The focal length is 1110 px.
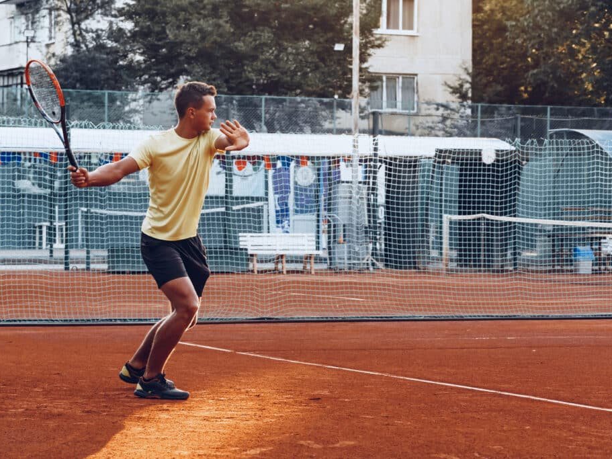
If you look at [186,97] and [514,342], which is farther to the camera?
[514,342]

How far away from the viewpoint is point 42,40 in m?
37.5

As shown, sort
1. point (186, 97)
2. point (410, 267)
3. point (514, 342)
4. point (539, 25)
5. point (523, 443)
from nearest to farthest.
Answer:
point (523, 443) → point (186, 97) → point (514, 342) → point (410, 267) → point (539, 25)

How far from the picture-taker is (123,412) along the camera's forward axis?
20.4ft

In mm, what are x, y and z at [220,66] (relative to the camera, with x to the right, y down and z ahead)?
(-2503, -4751, 32352)

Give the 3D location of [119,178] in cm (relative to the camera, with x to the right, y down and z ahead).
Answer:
(-105, -29, 623)

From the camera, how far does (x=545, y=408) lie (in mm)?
6518

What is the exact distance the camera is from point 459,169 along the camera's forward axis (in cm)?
2261

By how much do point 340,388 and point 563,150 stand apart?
15642 millimetres

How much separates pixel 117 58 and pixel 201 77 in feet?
8.90

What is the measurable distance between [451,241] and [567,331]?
10317mm

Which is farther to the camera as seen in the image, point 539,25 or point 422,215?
point 539,25

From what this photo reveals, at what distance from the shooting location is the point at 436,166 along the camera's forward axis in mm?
22574

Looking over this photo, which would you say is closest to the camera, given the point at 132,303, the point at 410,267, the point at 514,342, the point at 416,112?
the point at 514,342

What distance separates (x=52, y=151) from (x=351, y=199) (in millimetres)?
5436

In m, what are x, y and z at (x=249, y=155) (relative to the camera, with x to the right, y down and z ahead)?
(-1.00, -1.31, 19.68)

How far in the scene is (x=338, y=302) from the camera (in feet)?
51.3

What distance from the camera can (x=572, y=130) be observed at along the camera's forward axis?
81.2 ft

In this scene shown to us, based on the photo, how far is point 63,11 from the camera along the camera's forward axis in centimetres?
3477

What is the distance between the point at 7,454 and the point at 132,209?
1736 cm

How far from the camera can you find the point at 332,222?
19709 millimetres

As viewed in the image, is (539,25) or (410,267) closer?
(410,267)

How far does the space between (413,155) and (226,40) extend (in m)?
11.8
